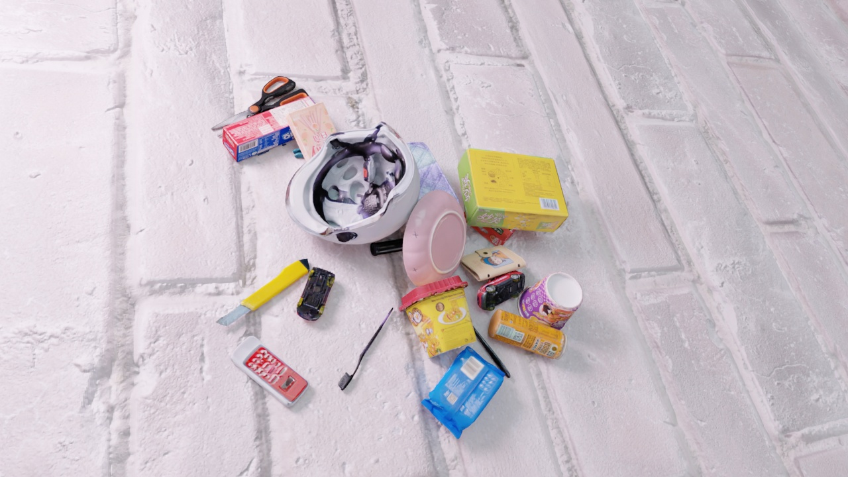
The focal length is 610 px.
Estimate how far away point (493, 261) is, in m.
1.23
